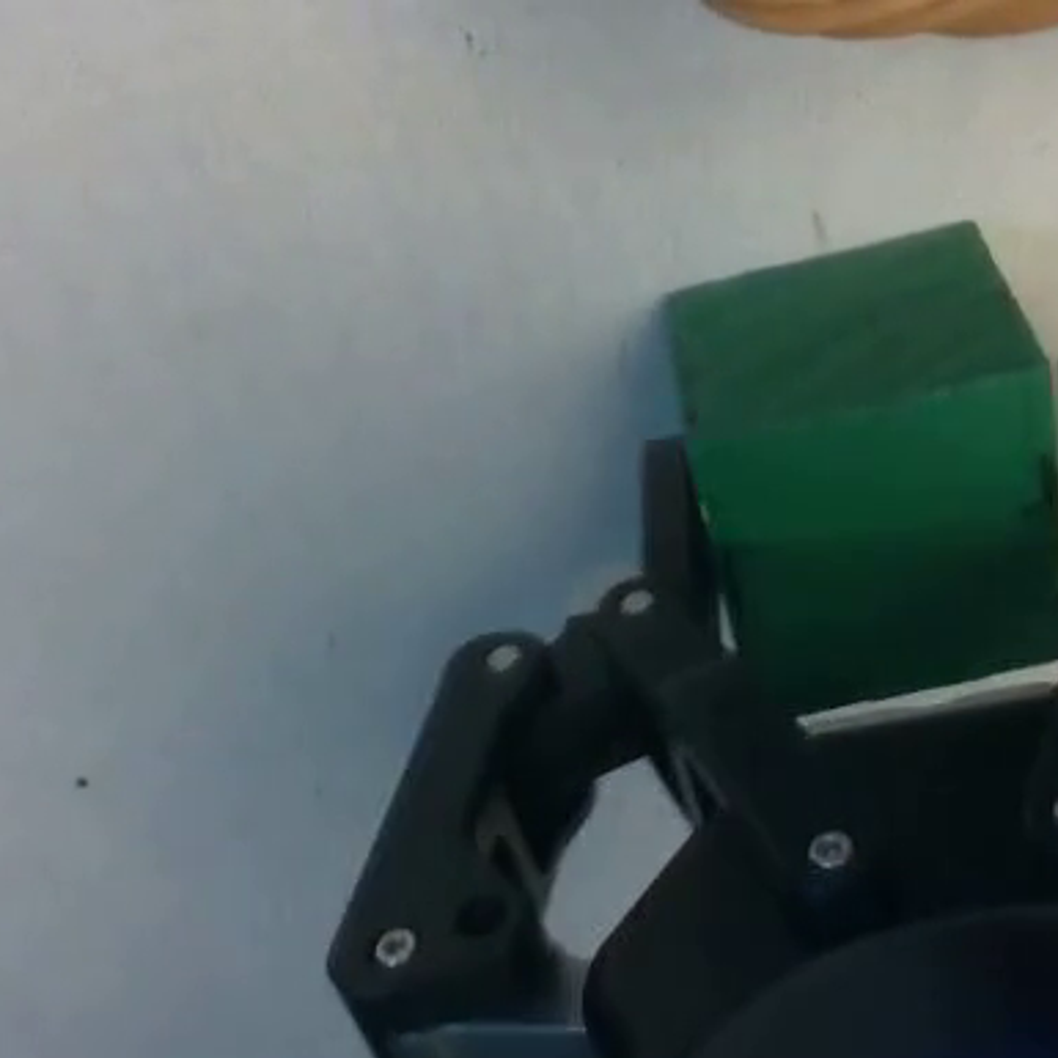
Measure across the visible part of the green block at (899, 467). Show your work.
True span ~ 4.8 cm
Opposite edges: (701, 514), (1056, 430)
Span in the image = sqrt((1056 - 701)**2 + (514 - 430)**2) = 365 px
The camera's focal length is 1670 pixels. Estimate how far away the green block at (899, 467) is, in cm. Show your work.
Depth = focal length * true span / span in the image = 1670 * 4.8 / 365 = 22.0 cm
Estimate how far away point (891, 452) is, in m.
0.222
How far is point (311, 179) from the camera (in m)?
0.248
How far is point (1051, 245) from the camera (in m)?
0.259
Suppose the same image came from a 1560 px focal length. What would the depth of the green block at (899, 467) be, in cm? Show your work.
Depth = focal length * true span / span in the image = 1560 * 4.8 / 365 = 20.5 cm
